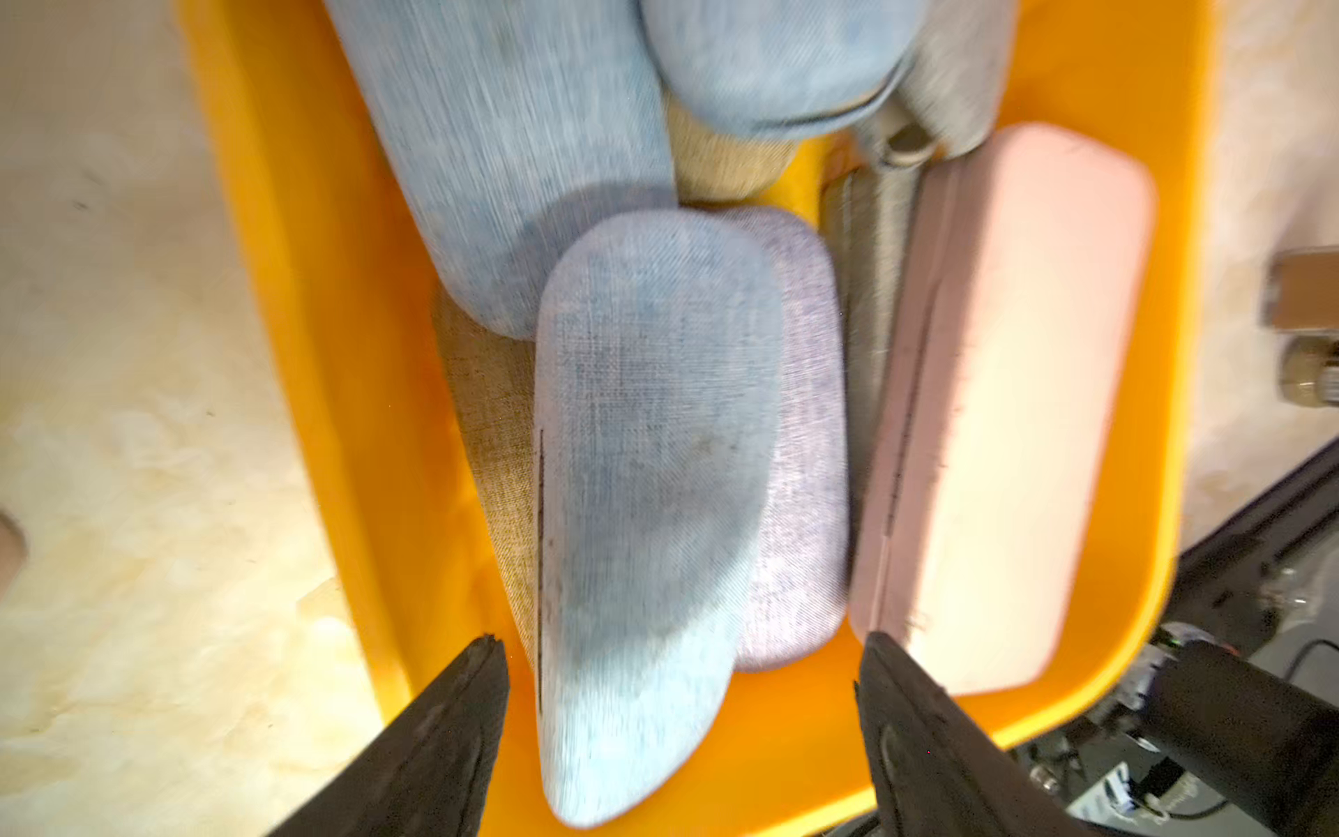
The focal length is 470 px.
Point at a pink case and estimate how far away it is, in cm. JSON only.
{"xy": [1034, 213], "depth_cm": 13.6}
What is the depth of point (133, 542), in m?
0.149
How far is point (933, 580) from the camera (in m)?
0.145
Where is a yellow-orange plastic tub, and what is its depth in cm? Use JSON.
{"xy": [1109, 77], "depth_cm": 15.8}
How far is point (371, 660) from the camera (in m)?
0.105
